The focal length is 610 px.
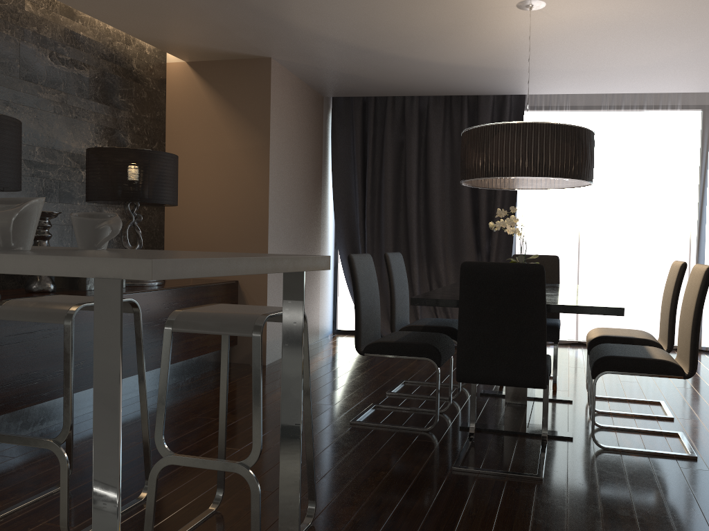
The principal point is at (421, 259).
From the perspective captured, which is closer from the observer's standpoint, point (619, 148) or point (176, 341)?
point (176, 341)

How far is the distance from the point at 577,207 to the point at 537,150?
3.14 m

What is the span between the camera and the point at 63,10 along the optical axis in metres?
4.09

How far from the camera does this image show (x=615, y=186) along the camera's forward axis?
20.6 feet

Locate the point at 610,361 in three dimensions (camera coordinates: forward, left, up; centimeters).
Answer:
(310, -96, -52)

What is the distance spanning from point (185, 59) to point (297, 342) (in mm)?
4081

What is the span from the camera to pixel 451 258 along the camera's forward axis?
6.38 m

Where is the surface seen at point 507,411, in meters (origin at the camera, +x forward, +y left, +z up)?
(3.36, -0.47, -0.84)

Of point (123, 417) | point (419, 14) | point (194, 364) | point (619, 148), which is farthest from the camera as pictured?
point (619, 148)

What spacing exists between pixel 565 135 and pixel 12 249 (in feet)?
8.83

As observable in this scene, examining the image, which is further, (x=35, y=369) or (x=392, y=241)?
(x=392, y=241)

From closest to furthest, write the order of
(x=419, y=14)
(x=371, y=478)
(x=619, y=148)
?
1. (x=371, y=478)
2. (x=419, y=14)
3. (x=619, y=148)

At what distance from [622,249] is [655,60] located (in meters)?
2.12

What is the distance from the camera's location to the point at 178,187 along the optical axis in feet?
16.9

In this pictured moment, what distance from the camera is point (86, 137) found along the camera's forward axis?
14.2 feet

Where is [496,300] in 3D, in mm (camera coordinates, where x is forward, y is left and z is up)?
(2702, -334, -182)

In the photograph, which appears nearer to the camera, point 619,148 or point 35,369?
point 35,369

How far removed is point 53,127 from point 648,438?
4.18 metres

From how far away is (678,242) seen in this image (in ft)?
20.3

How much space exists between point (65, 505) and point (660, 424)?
3036mm

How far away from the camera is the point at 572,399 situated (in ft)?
13.4

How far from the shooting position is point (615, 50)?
4506mm

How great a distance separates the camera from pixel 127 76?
4.69 metres
